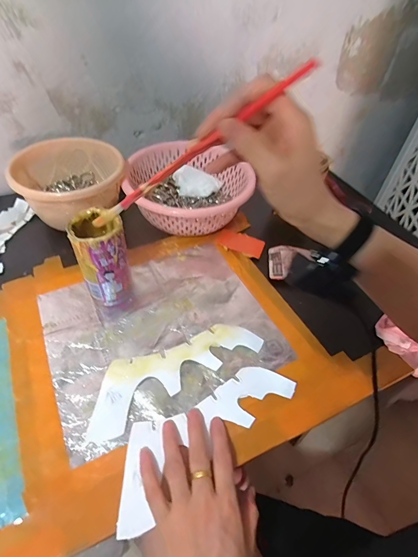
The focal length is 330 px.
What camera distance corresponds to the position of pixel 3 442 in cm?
33.2

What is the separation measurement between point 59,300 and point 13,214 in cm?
21.7

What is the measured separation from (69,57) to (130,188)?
0.766 ft

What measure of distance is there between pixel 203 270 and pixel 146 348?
0.513 ft

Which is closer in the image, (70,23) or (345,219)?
(345,219)

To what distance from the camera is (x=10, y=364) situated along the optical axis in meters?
0.388

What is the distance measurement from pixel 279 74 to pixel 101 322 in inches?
24.45

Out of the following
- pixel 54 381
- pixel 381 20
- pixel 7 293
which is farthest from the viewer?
pixel 381 20

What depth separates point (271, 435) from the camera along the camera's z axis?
0.360 meters

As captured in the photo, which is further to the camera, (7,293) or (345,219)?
(7,293)

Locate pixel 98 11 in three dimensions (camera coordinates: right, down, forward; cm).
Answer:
(-17.0, -41.1, 50.4)

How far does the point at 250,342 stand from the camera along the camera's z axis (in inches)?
17.13

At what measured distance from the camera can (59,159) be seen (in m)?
0.585

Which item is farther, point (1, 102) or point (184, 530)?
point (1, 102)

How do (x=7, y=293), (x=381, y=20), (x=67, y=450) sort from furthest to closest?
(x=381, y=20), (x=7, y=293), (x=67, y=450)

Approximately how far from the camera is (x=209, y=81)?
2.102 ft

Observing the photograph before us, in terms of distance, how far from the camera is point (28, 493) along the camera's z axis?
12.03 inches

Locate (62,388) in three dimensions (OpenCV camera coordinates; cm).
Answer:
(-16.7, 12.6, 37.4)

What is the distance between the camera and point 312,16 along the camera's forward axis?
2.015ft

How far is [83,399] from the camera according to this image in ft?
1.211

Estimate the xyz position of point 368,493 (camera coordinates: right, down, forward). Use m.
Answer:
(0.449, 0.607, 0.922)

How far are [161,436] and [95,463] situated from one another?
6.8cm

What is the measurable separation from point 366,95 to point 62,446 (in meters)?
0.919
